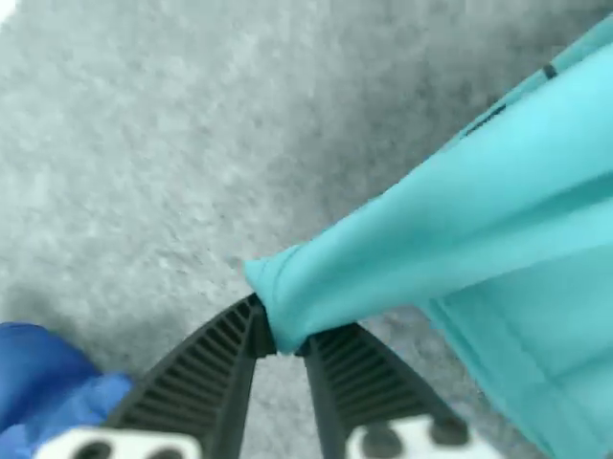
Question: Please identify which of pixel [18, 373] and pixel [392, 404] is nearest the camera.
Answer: Pixel [392, 404].

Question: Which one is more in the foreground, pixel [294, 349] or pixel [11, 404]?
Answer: Pixel [294, 349].

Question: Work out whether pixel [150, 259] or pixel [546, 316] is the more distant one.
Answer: Pixel [150, 259].

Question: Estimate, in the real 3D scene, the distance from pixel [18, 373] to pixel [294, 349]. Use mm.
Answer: Roughly 175 millimetres.

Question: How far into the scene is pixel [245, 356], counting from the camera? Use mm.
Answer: Roughly 107 millimetres.

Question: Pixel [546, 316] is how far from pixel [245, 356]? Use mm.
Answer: Roughly 121 millimetres.

